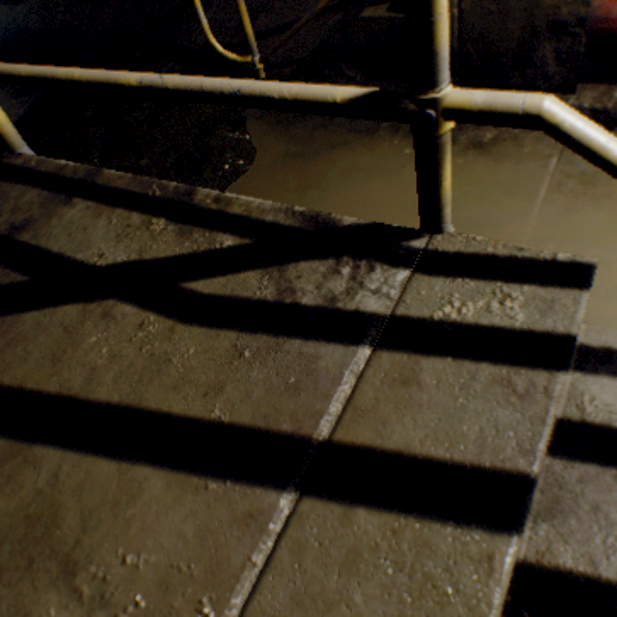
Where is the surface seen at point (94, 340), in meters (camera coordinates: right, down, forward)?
(-0.41, 0.06, 1.01)

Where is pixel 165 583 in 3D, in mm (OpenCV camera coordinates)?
(-190, 359, 724)

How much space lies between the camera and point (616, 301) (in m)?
1.98

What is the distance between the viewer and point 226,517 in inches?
30.0

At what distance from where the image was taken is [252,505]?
30.1 inches

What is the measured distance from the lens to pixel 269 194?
273cm

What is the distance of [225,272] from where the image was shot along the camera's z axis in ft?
3.44

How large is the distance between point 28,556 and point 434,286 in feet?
2.45

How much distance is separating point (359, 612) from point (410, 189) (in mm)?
2123

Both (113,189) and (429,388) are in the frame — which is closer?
(429,388)

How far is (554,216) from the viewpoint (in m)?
2.27

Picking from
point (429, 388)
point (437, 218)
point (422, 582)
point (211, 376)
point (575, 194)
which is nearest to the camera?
point (422, 582)

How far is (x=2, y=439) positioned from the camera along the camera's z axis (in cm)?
91

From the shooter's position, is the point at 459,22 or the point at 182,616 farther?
the point at 459,22

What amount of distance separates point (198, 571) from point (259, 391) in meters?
0.27

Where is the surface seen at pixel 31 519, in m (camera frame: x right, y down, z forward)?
(-0.42, 0.32, 0.82)

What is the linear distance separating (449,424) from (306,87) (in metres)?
0.57

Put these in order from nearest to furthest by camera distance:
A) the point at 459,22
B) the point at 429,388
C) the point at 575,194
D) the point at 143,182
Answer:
the point at 429,388
the point at 143,182
the point at 575,194
the point at 459,22

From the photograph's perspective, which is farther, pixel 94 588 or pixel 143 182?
pixel 143 182

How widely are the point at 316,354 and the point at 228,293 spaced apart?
0.75ft

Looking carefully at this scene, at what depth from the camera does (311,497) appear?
0.76m

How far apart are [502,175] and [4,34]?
465 centimetres

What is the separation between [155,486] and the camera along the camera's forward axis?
81cm
